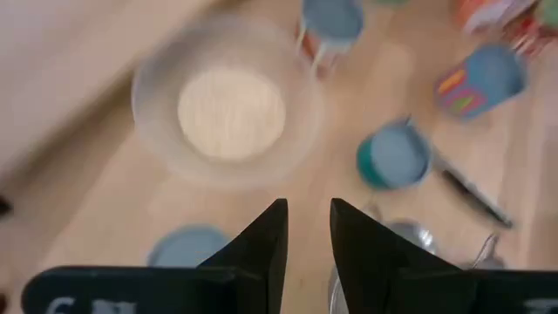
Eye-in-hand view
Please work out how wide the bowl at (231, 42) is. Answer in millimeters. A rough figure will do.
approximately 162 millimeters
